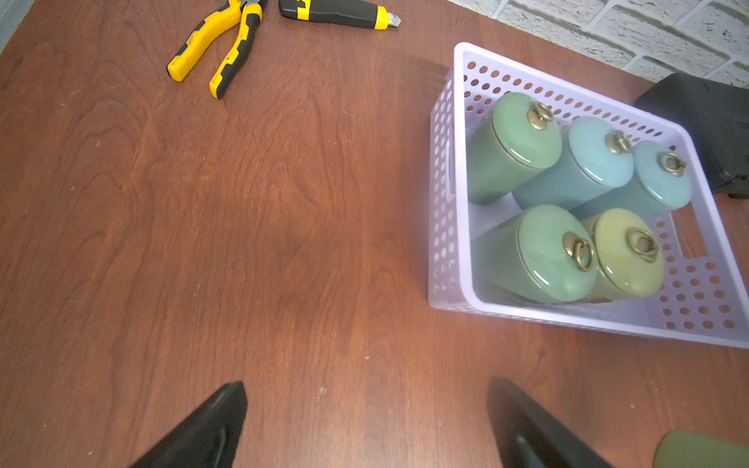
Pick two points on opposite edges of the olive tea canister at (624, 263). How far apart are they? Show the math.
Actual span ≈ 7.8 cm
Edges: (621, 208), (626, 298)
Span in the image = √((626 − 621)² + (298 − 208)²) = 90 px
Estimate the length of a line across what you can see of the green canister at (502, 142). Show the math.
Actual span ≈ 7.3 cm
Edges: (486, 116), (526, 181)
Span in the image = √((526 − 486)² + (181 − 116)²) = 76 px
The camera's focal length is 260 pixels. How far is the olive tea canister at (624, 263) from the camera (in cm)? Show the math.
Distance = focal length × actual span ÷ span in the image = 260 × 7.8 ÷ 90 = 22.5 cm
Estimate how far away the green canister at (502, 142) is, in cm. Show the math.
Distance = focal length × actual span ÷ span in the image = 260 × 7.3 ÷ 76 = 25.0 cm
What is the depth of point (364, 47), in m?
0.347
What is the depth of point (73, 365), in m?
0.185
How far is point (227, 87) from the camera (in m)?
0.278
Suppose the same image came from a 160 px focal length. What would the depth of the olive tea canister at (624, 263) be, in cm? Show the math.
Distance = focal length × actual span ÷ span in the image = 160 × 7.8 ÷ 90 = 13.9 cm
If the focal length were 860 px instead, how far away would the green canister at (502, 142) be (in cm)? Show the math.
Distance = focal length × actual span ÷ span in the image = 860 × 7.3 ÷ 76 = 82.6 cm
